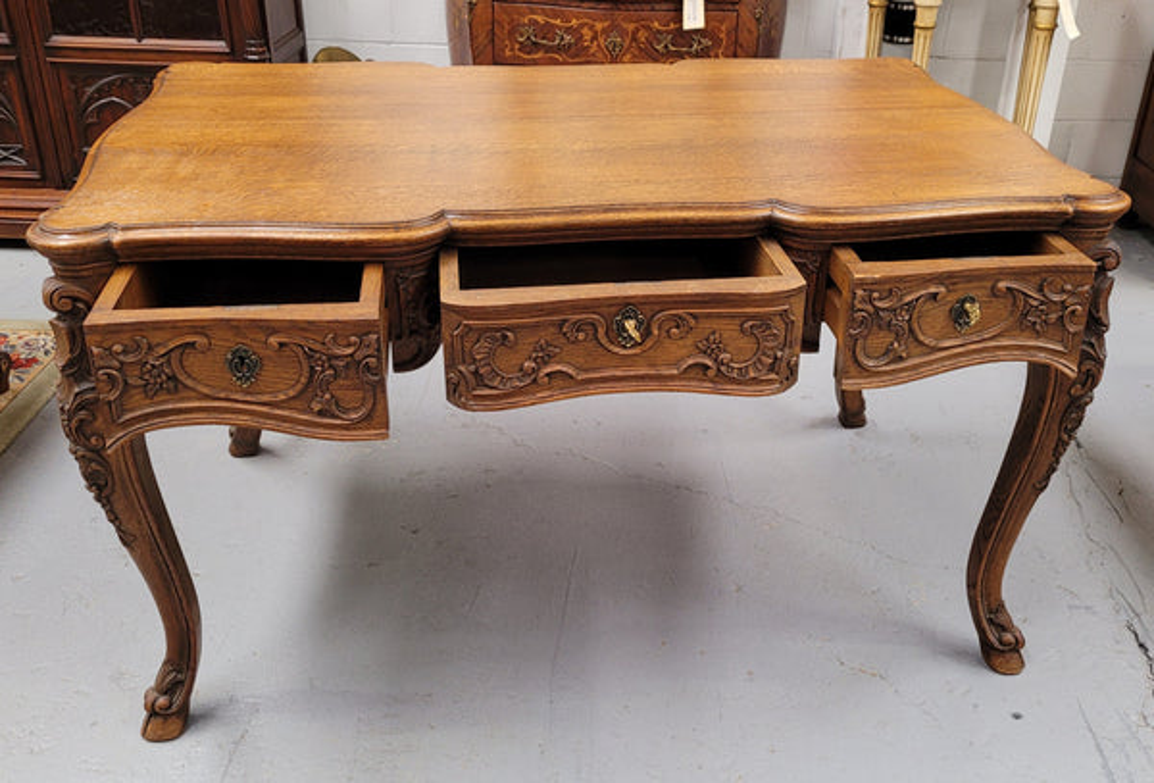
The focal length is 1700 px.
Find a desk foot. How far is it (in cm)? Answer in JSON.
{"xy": [166, 705], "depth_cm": 239.6}
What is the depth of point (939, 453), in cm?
309.5
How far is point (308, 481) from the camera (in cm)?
298.1
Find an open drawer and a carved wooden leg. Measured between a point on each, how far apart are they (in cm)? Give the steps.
Open drawer: at (618, 320), depth ≈ 215.8 cm
Carved wooden leg: at (1031, 476), depth ≈ 245.8 cm
Gap across the image ≈ 64.1 cm
Depth gap = 245.8 - 215.8 = 30.0 cm
Distance = √(gap across the image² + depth gap²) = √(64.1² + 30.0²) = 70.8 cm
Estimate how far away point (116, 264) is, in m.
2.175
